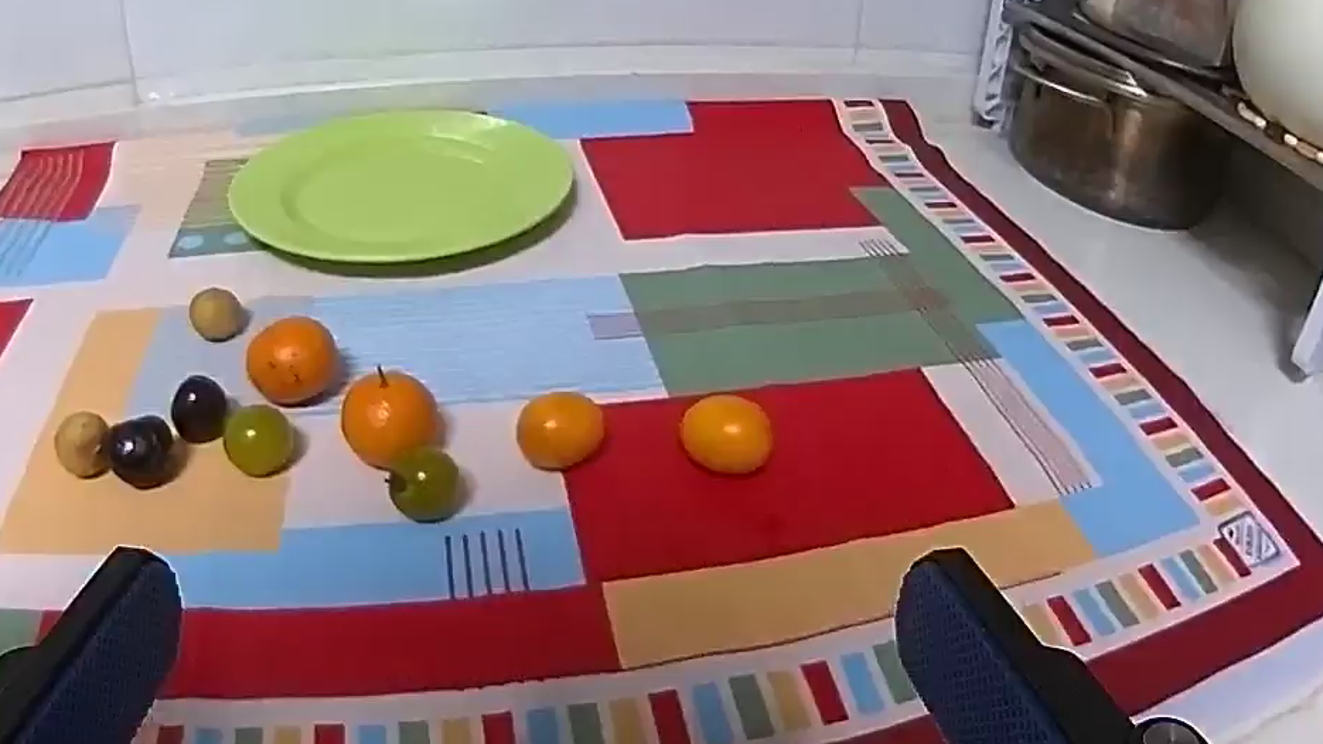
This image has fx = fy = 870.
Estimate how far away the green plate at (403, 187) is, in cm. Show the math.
Actual size ≈ 21.7 cm
Edges: (229, 204), (570, 171)
Size in the image = √((570 - 229)² + (204 - 171)²) = 343 px
Depth = focal length × actual size / size in the image = 870 × 21.7 / 343 = 55.0 cm
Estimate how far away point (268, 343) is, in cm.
37.0
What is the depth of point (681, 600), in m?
0.292
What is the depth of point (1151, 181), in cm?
53.2
